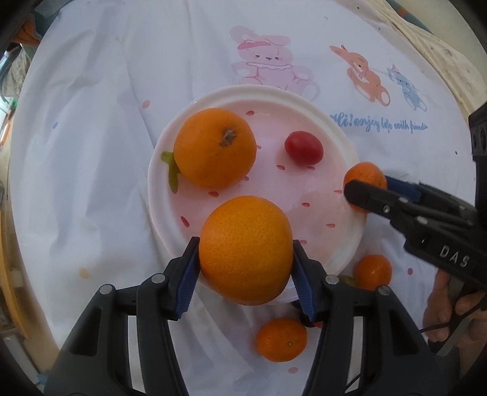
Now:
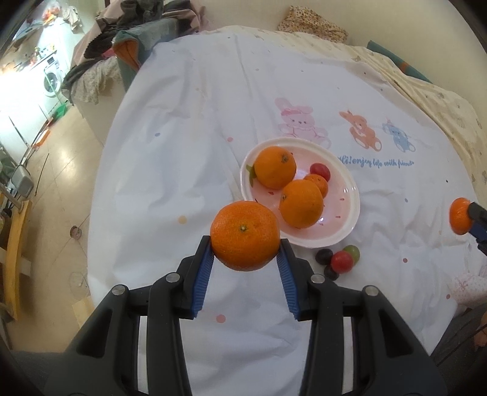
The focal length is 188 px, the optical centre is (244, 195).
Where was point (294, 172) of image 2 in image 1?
[251, 157]
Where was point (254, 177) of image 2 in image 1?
[177, 172]
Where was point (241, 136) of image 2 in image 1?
[165, 94]
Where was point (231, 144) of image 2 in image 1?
[148, 112]
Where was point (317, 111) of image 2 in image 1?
[297, 43]
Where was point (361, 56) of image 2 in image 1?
out of view
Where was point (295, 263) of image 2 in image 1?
on the gripper
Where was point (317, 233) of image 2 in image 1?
hidden
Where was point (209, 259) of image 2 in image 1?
on the gripper
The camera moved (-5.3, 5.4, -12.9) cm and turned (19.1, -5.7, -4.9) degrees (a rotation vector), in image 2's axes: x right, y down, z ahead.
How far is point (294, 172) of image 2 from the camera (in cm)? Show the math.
Same point in image 1: (251, 157)
Lens distortion: small
With the camera's turn undone = (251, 157) rotated by (-19.1, 5.7, 4.9) degrees = (270, 222)
Shift in y = 222 − 172 = 50 px
Pixels from centre = 222 − 195 = 27 px
Depth = (focal length × move down − pixels from centre × move ahead) / shift = (188 × 5.4 − 27 × (-12.9)) / 50 = (1015.2 − (-348.3)) / 50 = 1363.5 / 50 = 27.3 cm
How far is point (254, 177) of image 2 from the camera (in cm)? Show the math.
Same point in image 1: (177, 172)
Lens distortion: small
With the camera's turn undone = (177, 172) rotated by (-19.1, 5.7, 4.9) degrees = (196, 230)
Shift in x = 196 − 254 = -58 px
Pixels from centre = 196 − 244 = -48 px
Depth = (focal length × move right − pixels from centre × move ahead) / shift = (188 × (-5.3) − (-48) × (-12.9)) / (-58) = (-996.4 − 619.2) / (-58) = -1615.6 / (-58) = 27.9 cm
